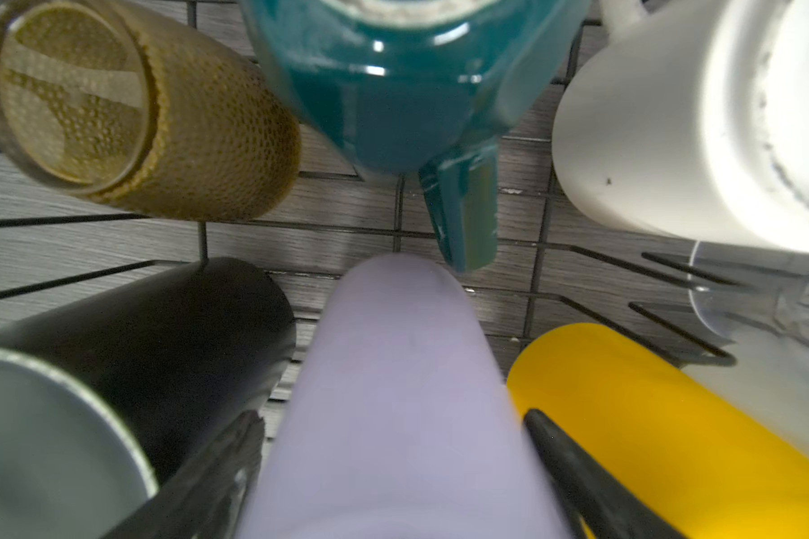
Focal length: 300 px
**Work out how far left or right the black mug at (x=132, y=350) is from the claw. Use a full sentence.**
I need to move sideways to line up with the black mug at (x=132, y=350), and the move is 7.2 centimeters to the left.

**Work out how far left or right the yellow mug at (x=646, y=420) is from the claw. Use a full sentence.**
For the fingers to line up with the yellow mug at (x=646, y=420), the hand should shift 8.7 centimeters to the right.

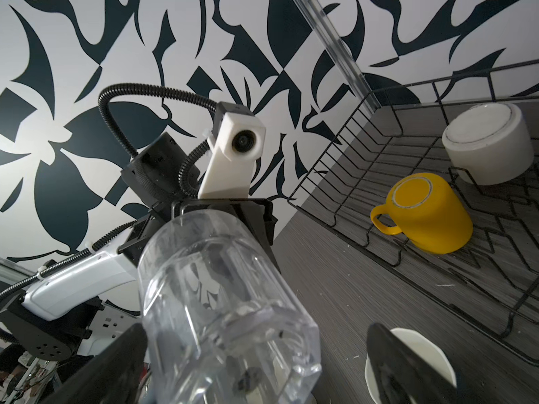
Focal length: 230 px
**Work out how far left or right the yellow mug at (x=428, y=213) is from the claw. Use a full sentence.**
I need to move sideways to line up with the yellow mug at (x=428, y=213), and the move is 21.6 centimeters to the right.

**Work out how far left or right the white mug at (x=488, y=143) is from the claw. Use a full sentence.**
For the fingers to line up with the white mug at (x=488, y=143), the hand should shift 29.6 centimeters to the right.

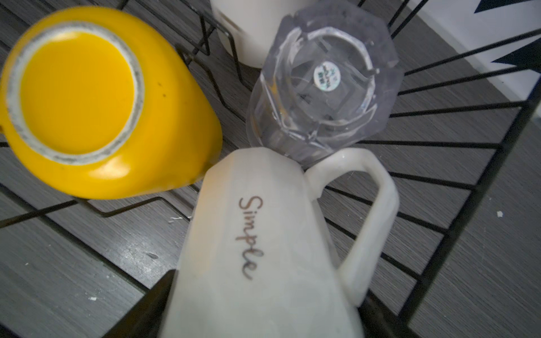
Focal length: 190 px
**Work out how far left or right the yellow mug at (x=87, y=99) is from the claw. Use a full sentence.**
I need to move sideways to line up with the yellow mug at (x=87, y=99), and the move is 6.3 centimeters to the left.

